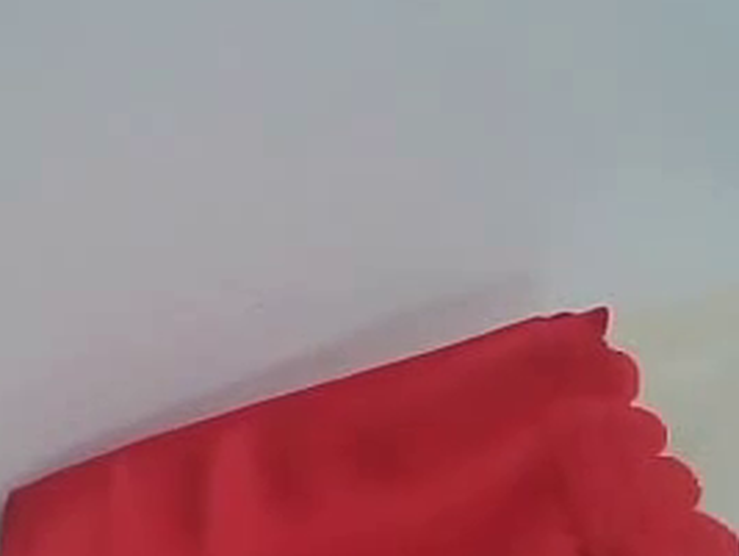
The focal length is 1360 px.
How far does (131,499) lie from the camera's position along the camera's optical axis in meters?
0.66

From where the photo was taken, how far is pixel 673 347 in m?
0.73

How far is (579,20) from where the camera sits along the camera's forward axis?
25.98 inches

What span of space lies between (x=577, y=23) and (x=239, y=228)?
0.601 ft

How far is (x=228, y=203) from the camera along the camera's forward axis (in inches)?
25.71

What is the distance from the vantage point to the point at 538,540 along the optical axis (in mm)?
594

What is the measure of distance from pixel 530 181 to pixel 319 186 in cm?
10.8

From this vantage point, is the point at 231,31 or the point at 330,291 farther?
the point at 330,291

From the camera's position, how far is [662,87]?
69.0 centimetres

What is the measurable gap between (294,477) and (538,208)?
7.26 inches

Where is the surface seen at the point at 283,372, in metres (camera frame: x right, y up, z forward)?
(-0.045, -0.049, 0.710)

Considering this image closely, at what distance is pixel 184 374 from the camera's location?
2.276ft

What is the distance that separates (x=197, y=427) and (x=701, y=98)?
0.970 ft

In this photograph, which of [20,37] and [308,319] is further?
[308,319]

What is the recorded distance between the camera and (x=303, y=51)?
2.057 feet

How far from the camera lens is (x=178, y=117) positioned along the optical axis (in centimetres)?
62.5

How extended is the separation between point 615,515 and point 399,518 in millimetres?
95

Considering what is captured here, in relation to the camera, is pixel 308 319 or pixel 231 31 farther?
pixel 308 319

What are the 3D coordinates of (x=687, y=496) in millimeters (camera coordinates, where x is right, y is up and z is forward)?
(138, -96, 614)

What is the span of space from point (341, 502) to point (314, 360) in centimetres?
10.0

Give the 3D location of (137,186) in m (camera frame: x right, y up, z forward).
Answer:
(-0.109, 0.043, 0.636)
